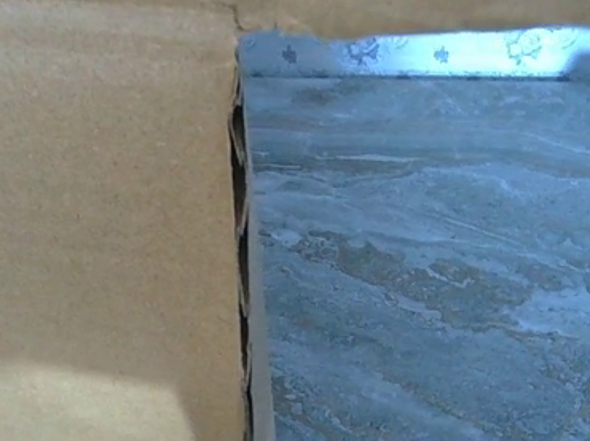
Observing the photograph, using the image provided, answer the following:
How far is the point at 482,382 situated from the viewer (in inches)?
10.83

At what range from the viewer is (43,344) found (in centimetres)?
12.2

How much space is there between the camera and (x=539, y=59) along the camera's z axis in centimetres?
48.0

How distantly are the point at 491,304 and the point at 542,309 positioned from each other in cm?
2.3

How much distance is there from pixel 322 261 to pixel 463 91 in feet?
0.682

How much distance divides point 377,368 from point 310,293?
5.6 cm

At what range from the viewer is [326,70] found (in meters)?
0.507

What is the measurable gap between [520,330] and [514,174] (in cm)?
12.6

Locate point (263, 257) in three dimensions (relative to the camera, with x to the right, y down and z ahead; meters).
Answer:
(-0.018, 0.020, 0.344)

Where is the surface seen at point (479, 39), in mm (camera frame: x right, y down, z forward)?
(134, -133, 477)

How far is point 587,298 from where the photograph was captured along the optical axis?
31.1cm

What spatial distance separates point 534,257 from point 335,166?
134 mm

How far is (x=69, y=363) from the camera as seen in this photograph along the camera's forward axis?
12.4 cm

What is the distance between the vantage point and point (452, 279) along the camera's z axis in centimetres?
32.5

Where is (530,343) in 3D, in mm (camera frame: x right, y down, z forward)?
(107, 56, 291)

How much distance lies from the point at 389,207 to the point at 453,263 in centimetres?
5.7

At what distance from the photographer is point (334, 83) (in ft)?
1.621

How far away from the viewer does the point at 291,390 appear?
27.4cm
